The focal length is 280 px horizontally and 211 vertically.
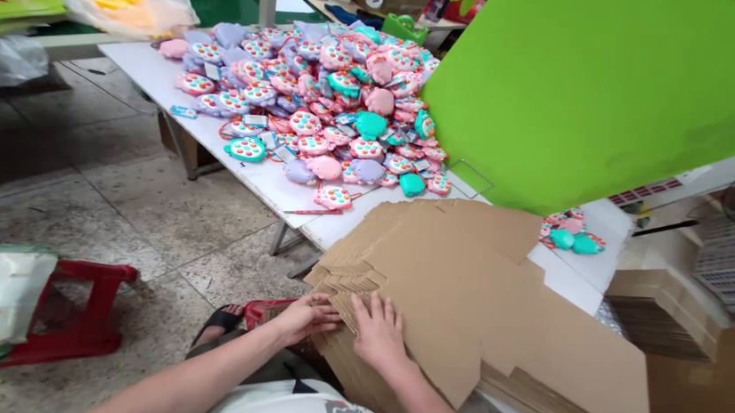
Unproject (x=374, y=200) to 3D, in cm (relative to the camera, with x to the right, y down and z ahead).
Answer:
(1.5, -2.1, 75.9)

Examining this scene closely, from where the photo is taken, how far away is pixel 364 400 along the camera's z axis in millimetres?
446

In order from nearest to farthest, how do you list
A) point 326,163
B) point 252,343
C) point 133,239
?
point 252,343 < point 326,163 < point 133,239

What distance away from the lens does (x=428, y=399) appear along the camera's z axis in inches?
13.12

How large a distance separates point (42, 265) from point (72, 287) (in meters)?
0.572

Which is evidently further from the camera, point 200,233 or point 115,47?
point 200,233

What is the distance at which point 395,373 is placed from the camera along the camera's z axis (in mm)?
363

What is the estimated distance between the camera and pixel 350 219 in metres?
0.689

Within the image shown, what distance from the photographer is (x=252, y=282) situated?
119.6 centimetres

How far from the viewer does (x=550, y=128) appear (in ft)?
2.168

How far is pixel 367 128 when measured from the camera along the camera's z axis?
0.749 m

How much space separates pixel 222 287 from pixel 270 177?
32.25 inches

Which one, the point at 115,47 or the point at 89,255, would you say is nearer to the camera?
the point at 115,47

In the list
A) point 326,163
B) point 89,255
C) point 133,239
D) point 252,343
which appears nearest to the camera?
point 252,343

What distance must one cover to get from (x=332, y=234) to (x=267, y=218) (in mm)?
835

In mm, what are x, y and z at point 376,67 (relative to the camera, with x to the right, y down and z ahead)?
(17, -440, 708)

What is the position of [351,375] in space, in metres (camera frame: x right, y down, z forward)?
(-0.030, 0.411, 0.470)

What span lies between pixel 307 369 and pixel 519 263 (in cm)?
63.5

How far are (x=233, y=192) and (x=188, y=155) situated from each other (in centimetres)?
30.7

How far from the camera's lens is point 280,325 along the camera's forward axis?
390mm

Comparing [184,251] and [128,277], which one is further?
[184,251]

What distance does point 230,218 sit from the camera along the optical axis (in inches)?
52.24

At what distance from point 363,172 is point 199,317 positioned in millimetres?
1048
